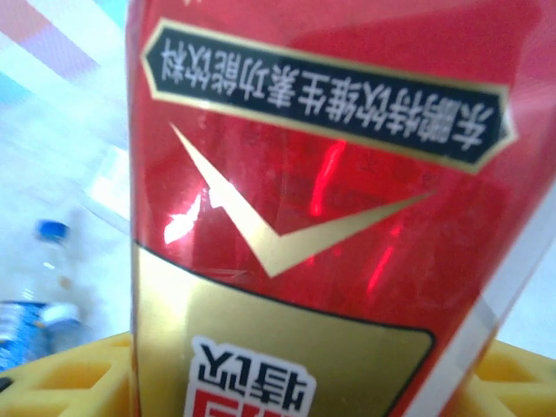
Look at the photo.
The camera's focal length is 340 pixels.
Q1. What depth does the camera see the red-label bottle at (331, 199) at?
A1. Depth: 5 centimeters.

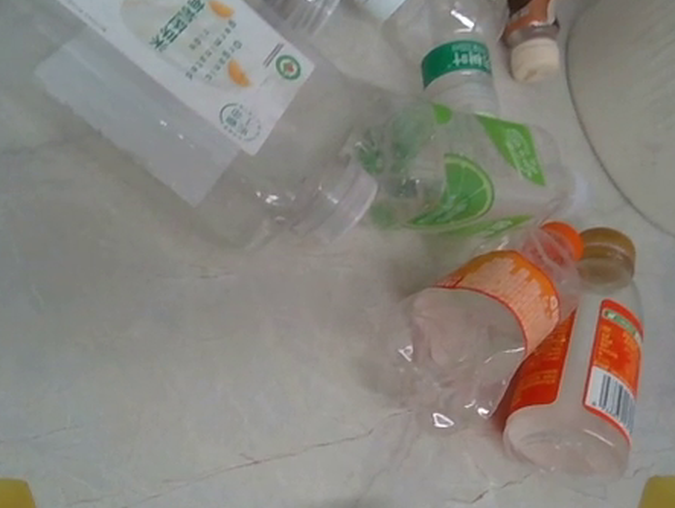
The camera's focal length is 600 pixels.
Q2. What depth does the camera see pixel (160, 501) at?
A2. Depth: 22 centimeters.

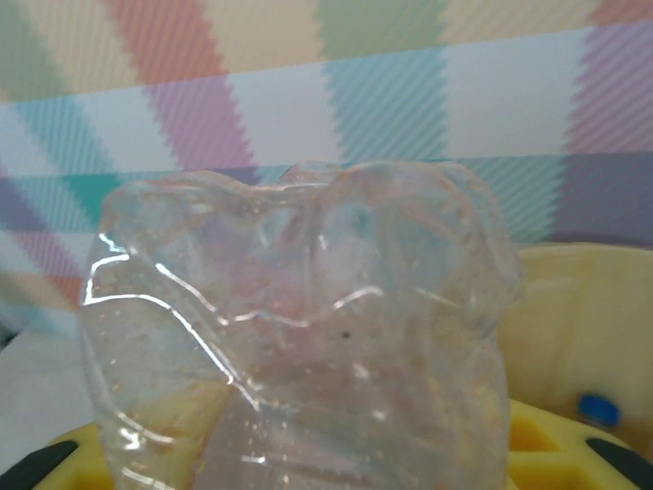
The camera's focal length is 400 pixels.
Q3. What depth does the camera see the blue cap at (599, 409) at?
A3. Depth: 34 centimeters.

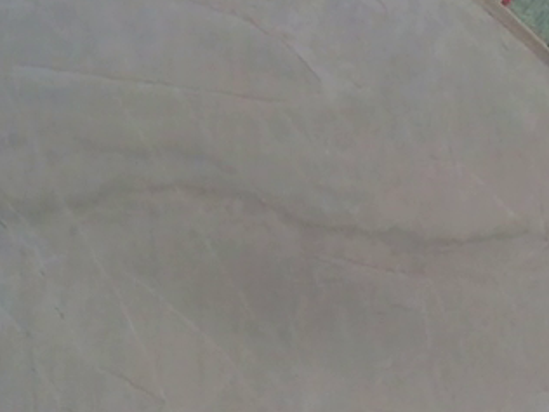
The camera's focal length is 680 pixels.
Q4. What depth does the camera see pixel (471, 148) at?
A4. Depth: 30 centimeters.

